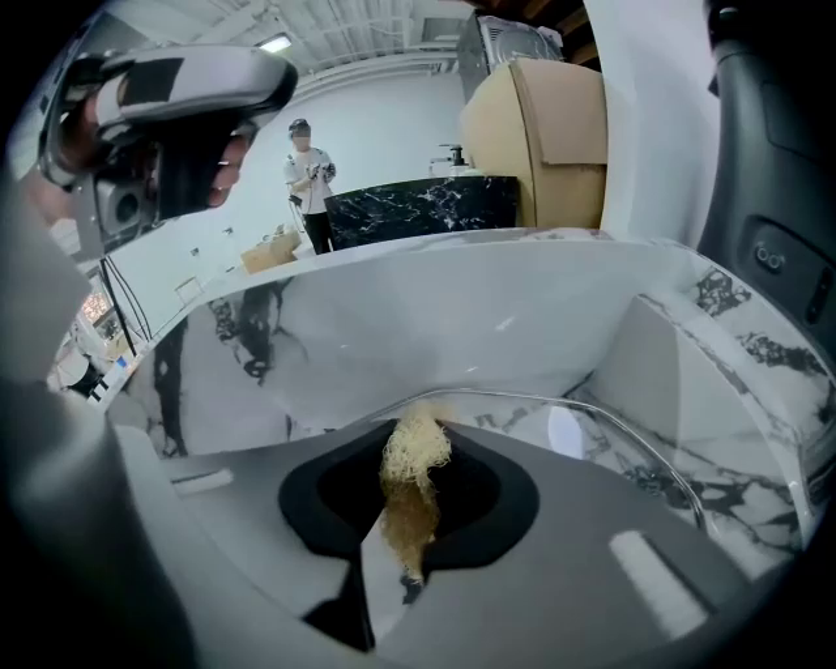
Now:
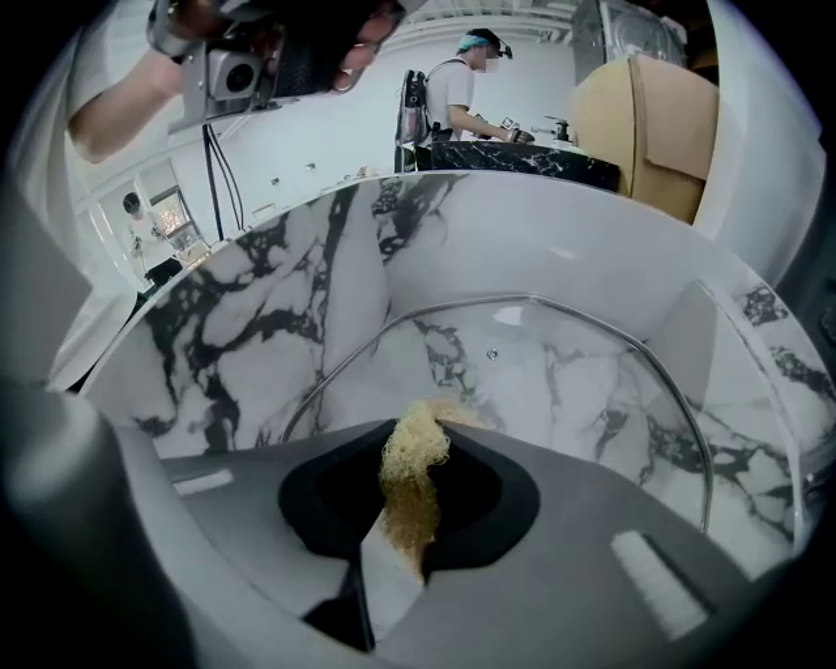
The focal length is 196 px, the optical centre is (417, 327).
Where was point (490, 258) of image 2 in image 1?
[367, 365]
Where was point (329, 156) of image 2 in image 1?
[244, 219]
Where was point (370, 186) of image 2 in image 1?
[201, 314]
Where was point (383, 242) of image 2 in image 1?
[245, 368]
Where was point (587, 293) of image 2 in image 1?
[506, 364]
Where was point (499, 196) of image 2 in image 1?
[341, 297]
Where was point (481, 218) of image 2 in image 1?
[332, 328]
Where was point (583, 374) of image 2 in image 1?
[529, 438]
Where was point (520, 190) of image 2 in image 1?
[366, 280]
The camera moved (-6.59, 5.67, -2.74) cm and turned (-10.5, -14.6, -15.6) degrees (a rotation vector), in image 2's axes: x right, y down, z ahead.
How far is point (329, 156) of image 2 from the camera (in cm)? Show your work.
In image 1: (244, 219)
Lens distortion: too large to triangulate
Depth by eye: about 242.8 cm
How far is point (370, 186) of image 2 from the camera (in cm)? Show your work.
In image 1: (201, 314)
Lens distortion: too large to triangulate
Depth by eye: about 14.2 cm
